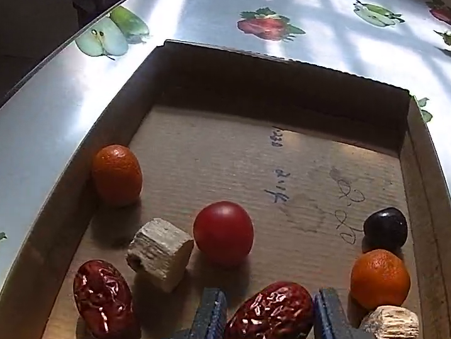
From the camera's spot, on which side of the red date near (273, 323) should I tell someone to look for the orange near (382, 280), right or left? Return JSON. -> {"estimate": "right"}
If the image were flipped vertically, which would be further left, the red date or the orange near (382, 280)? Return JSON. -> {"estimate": "the red date"}
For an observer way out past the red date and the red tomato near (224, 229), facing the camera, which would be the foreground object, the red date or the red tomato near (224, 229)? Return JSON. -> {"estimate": "the red tomato"}
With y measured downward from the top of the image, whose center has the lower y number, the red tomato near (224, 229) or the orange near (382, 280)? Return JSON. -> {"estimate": "the red tomato"}
